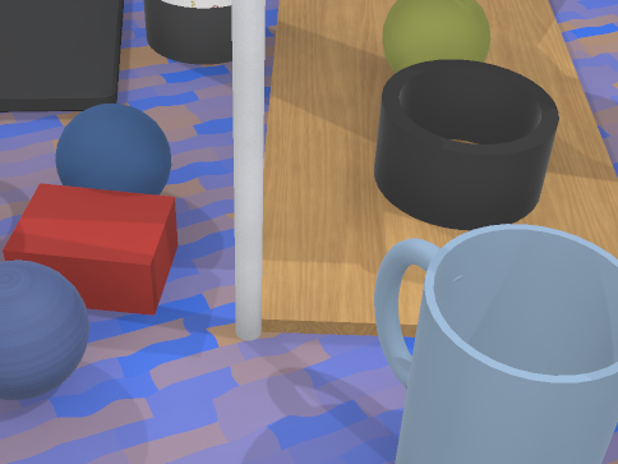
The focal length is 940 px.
the camera and the ball seen at [114, 151] less than 1000 mm apart? Format: JSON
=> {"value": true}
the camera and pixel [339, 175] less than 1000 mm apart? Format: JSON
=> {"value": true}
the camera and pixel [249, 318] less than 1000 mm apart? Format: JSON
=> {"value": true}
the camera and pixel [414, 36] less than 380 mm apart? Format: JSON
=> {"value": false}
the camera and pixel [21, 359] less than 800 mm apart? Format: JSON
=> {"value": true}
the camera and pixel [183, 359] less than 700 mm apart? Format: JSON
=> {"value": true}
